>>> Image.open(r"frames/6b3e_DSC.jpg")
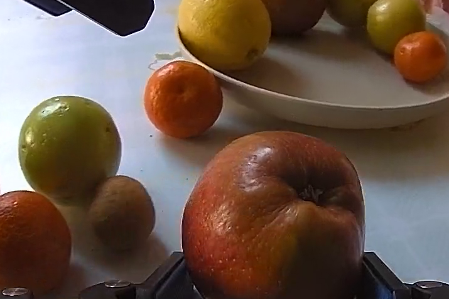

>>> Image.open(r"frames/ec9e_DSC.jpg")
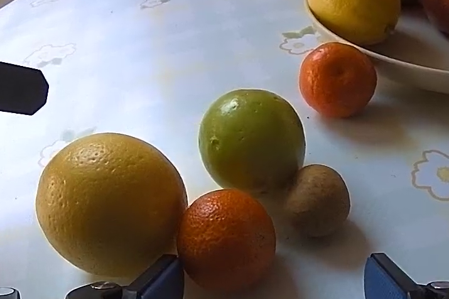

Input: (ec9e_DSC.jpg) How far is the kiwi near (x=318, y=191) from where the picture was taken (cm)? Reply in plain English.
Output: Roughly 17.8 cm.
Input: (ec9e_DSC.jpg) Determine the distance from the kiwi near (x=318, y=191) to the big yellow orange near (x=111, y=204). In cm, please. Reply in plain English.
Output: The distance is about 7.7 cm.
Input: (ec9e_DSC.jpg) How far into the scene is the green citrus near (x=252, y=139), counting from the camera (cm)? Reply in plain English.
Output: Somewhere near 18.3 cm.
